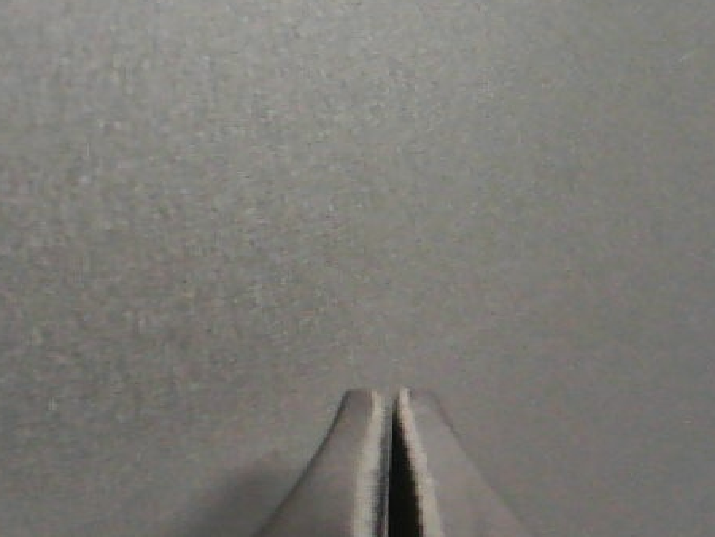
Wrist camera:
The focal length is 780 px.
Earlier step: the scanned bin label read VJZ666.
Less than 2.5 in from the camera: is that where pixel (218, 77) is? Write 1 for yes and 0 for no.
0

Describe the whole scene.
A plain grey surface with a fine, grainy look fills nearly the whole view. Two tapered gripper fingers reach in from the bottom edge, with a dark narrow gap between them. No separate item can be seen on the surface.

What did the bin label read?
The bin label read VJZ666.

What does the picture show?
A pair of grey gripper fingers in front of a plain, speckled grey surface.

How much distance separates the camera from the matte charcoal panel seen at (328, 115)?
It's 6 in away.

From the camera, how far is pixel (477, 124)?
It's roughly 7 in from the lens.

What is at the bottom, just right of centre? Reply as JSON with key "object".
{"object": "gripper fingers"}

